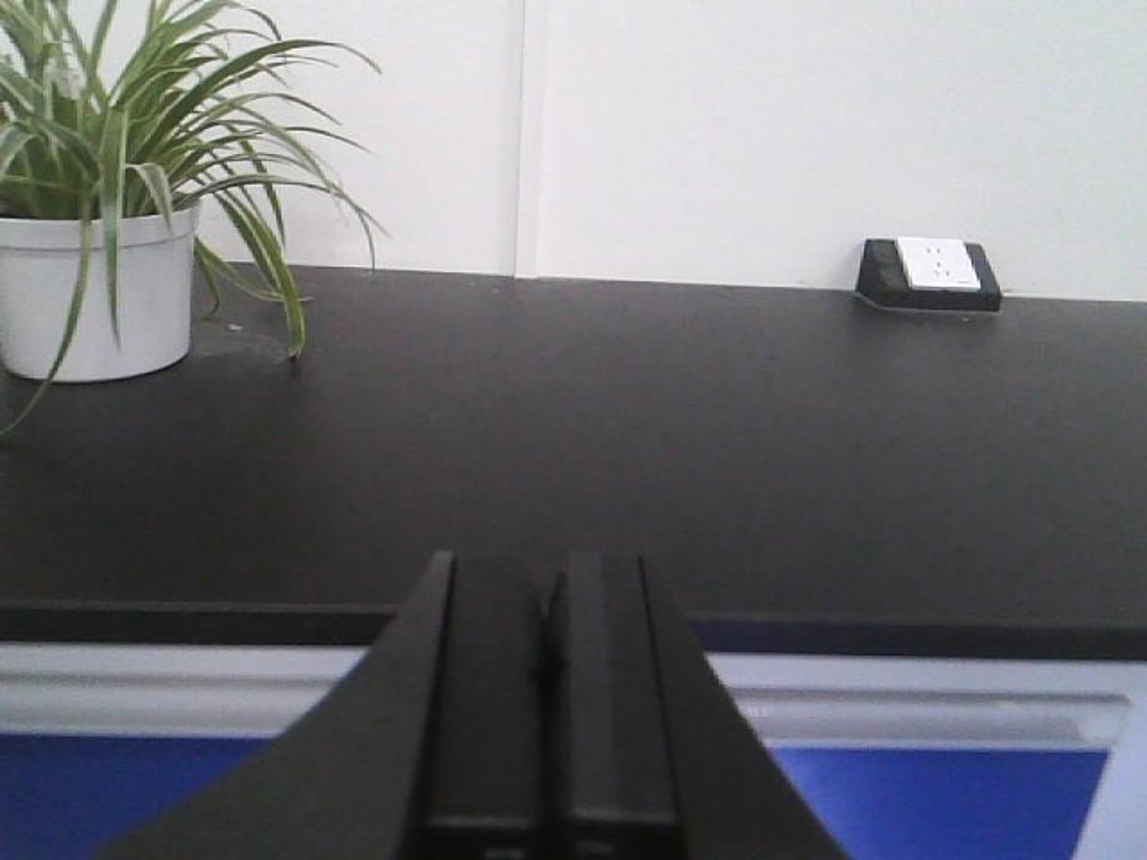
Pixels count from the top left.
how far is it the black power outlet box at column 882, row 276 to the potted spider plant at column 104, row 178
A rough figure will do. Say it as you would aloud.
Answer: Eight hundred fifty-four millimetres
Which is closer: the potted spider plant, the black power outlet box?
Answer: The potted spider plant
